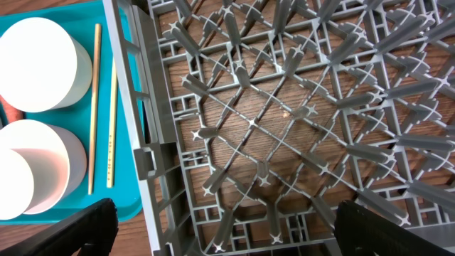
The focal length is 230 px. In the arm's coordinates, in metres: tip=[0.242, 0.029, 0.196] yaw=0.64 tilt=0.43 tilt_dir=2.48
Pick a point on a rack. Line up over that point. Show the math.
Rack: pixel (285, 107)
Going straight down, the gripper lands at: (245, 153)
Offset right in the picture: about 0.047 m
Offset up in the picture: about 0.057 m
Picture right, in the arm's axes = (cos(yaw), sin(yaw)) = (cos(0.64), sin(0.64)) = (0.802, 0.597)
Picture up, in the arm's axes = (-sin(yaw), cos(yaw)) = (-0.597, 0.802)
Move = offset right * picture right + offset up * picture up = 0.047 * (0.802, 0.597) + 0.057 * (-0.597, 0.802) = (0.004, 0.074) m
Target = tip + move = (0.242, 0.029) + (0.004, 0.074) = (0.246, 0.103) m
Length of the move = sqrt(0.004^2 + 0.074^2) = 0.074 m
Lined up already (within 0.02 m)? 0.074 >= 0.02, so no
